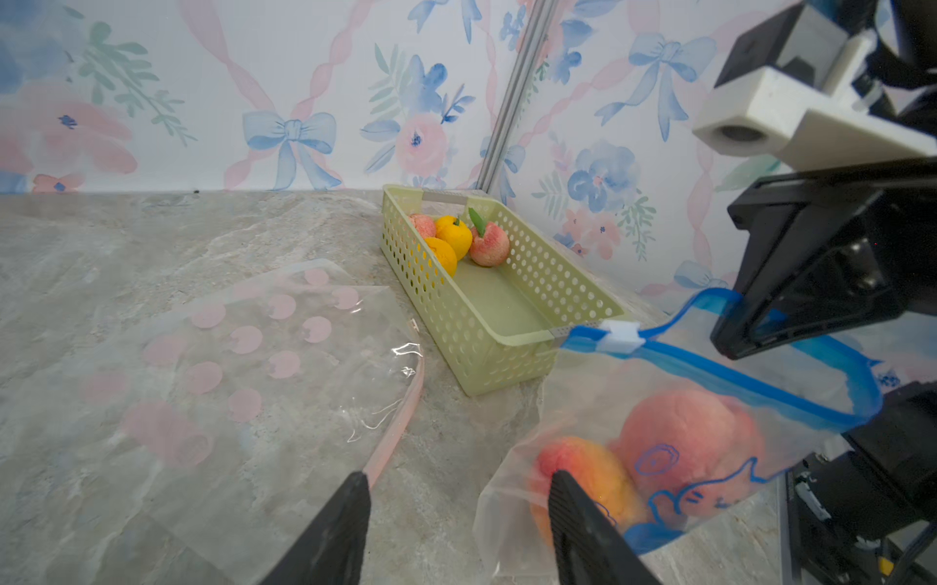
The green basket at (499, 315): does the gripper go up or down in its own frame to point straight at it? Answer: It's down in the gripper's frame.
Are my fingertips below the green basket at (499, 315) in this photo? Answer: Yes.
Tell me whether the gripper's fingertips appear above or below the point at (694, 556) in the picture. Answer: The gripper's fingertips appear above the point at (694, 556) in the picture.
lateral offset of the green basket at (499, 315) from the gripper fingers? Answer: Approximately 5.0 cm to the right.
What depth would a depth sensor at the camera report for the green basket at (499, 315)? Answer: About 44.0 cm from the camera.
